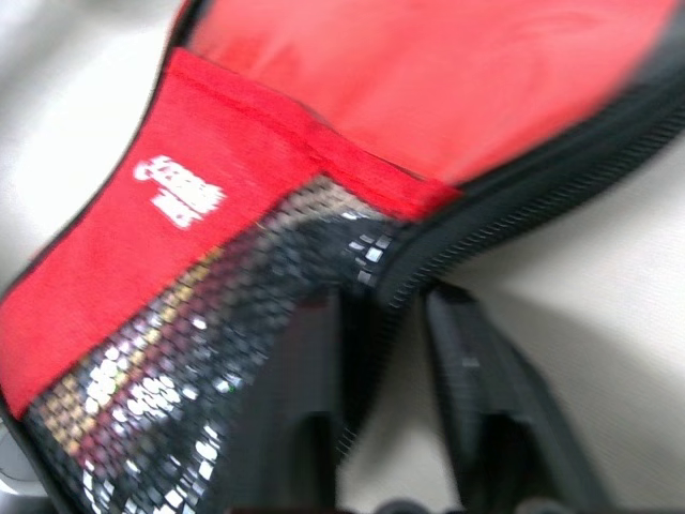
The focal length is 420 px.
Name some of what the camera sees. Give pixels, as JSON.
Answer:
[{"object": "mesh", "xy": [214, 363]}]

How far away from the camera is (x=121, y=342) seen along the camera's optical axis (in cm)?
11.4

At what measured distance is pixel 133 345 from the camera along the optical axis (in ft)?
0.369

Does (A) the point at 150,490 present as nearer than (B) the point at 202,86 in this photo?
Yes

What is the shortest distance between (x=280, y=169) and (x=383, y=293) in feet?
0.159

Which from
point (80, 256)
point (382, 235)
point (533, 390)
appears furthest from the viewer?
point (80, 256)

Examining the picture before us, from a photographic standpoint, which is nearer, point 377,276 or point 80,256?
point 377,276

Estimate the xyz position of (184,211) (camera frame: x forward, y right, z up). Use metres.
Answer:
(0.122, -0.044, 0.013)

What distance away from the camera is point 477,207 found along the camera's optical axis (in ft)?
0.278

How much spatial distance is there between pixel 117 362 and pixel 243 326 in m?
0.040

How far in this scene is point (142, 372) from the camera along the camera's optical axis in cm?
10.8

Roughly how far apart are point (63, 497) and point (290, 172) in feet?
0.328

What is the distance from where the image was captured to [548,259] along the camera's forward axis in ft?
0.333

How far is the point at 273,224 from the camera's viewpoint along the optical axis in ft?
0.355

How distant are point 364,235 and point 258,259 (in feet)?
0.096

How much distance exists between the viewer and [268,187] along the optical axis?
0.114 m

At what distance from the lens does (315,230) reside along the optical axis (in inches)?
3.98

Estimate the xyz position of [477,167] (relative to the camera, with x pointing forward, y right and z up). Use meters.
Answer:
(0.089, 0.030, 0.019)
